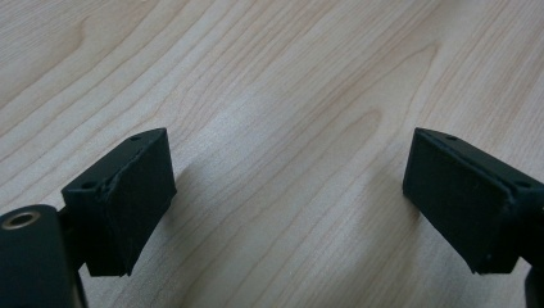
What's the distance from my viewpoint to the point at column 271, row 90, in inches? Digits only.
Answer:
4.6
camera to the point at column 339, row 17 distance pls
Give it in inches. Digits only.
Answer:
5.3
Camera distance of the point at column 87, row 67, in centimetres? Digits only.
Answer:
12.0
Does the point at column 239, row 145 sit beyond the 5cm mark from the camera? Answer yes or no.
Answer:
Yes.
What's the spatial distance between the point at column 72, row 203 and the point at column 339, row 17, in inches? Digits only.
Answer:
5.1
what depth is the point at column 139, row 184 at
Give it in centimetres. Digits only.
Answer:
7.2
